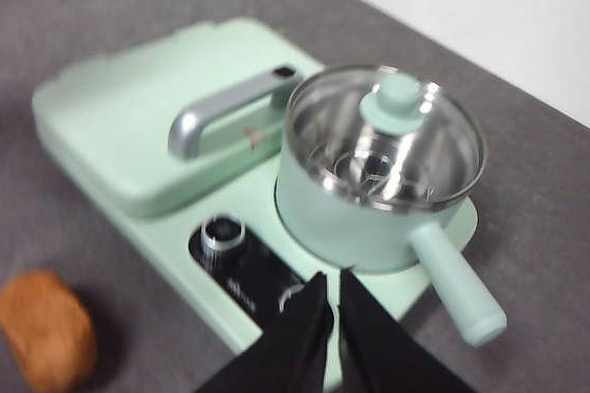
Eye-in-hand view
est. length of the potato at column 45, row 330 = 9.0 cm
